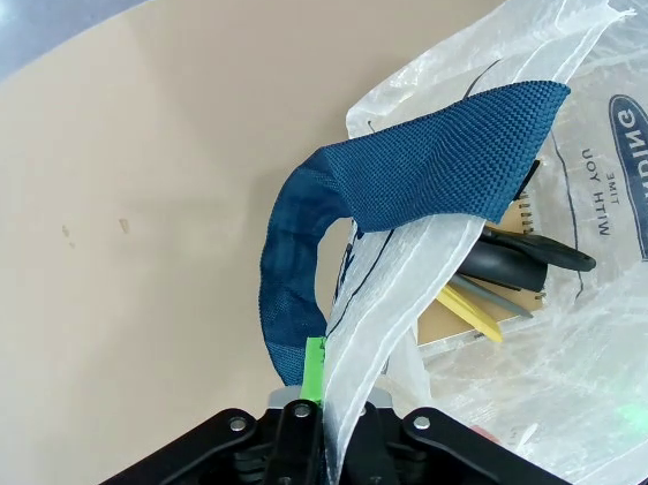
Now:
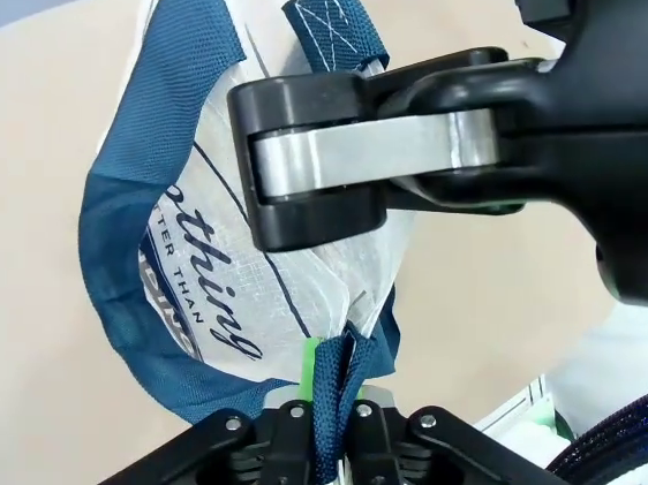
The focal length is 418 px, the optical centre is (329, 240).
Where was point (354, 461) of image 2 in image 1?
on the gripper
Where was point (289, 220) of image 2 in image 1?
moved
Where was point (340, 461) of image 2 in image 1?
moved
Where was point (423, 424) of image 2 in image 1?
on the gripper
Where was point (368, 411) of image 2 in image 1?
on the gripper
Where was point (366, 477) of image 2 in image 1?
on the gripper
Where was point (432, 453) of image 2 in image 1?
on the gripper
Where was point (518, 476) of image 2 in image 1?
on the gripper
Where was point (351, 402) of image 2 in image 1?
on the gripper
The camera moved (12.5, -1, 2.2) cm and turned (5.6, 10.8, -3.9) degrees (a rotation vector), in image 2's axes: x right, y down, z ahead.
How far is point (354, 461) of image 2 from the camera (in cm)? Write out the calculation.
Match in image 1: it moves with the camera, so can't triangulate
Depth by eye ≈ 8.5 cm
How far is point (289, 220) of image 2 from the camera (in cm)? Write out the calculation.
Match in image 1: it moved, so can't triangulate
Depth by eye ≈ 6.0 cm
